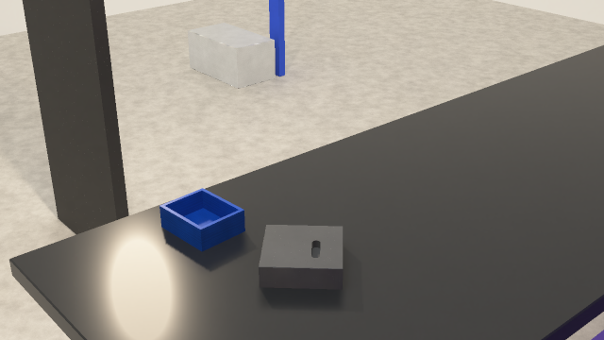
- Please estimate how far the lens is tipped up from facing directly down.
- 64°
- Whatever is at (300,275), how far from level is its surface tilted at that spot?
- 90°
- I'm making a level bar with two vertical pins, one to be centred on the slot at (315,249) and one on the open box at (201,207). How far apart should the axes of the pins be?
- 8 inches
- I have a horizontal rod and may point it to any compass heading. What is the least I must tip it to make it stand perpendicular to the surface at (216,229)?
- 1°
